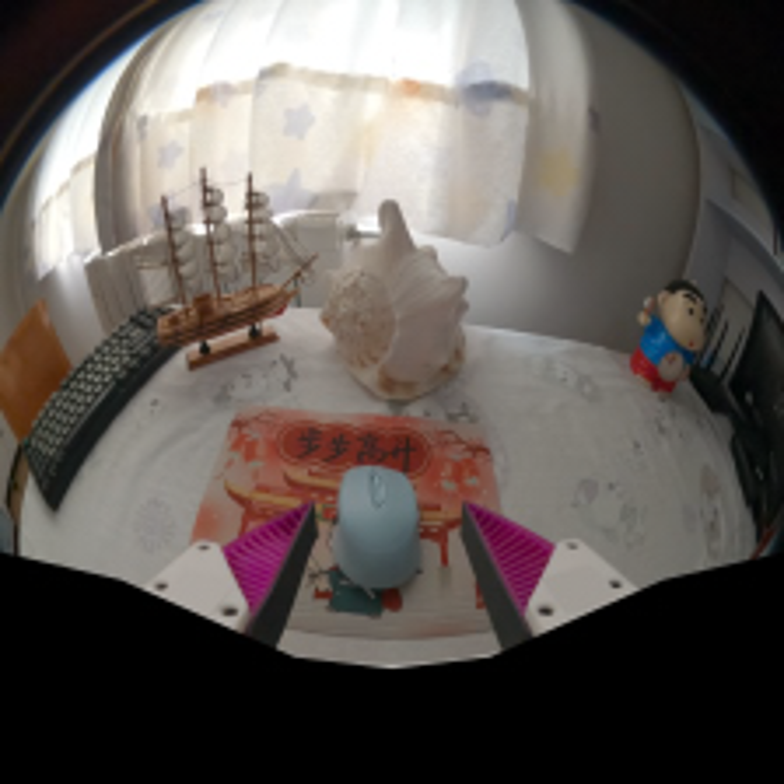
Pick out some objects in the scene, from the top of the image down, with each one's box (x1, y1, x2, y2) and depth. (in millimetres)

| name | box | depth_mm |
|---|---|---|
| wooden model sailing ship | [158, 172, 318, 368] | 311 |
| large white seashell | [322, 200, 469, 399] | 298 |
| red mouse pad | [192, 406, 500, 640] | 254 |
| light blue computer mouse | [332, 466, 420, 592] | 173 |

